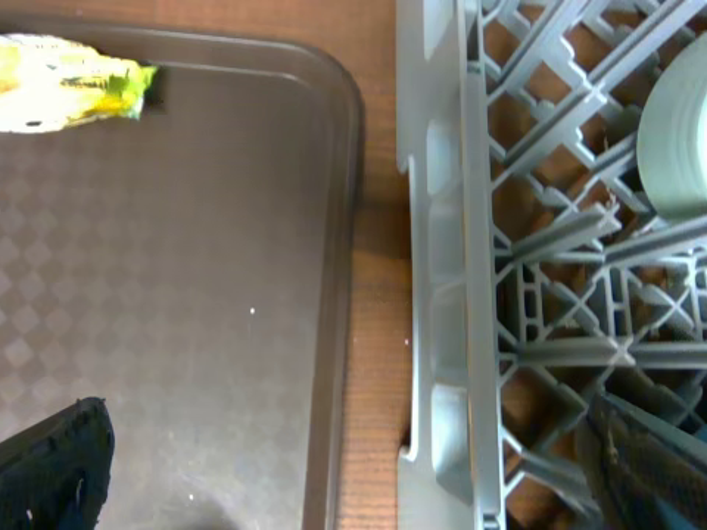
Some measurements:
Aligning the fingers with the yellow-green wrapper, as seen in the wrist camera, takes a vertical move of 53 mm up.
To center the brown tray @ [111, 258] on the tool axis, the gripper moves 124 mm to the left and 35 mm down.
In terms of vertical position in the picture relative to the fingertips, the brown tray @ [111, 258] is further up.
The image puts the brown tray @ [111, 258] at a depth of 260 mm.
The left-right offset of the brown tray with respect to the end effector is 124 mm to the left.
